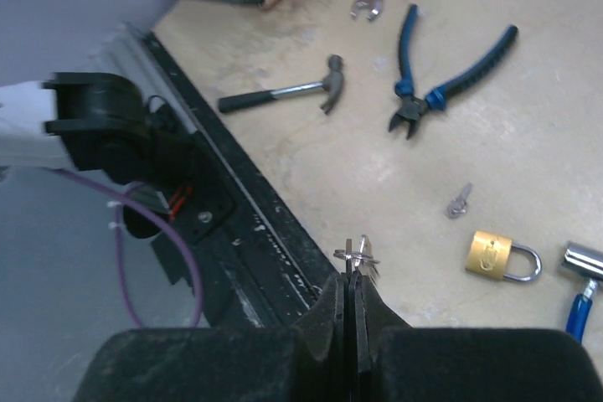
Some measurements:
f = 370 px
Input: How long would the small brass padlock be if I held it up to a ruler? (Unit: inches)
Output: 2.3
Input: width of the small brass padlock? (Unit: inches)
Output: 1.4
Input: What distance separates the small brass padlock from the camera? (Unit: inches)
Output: 12.0
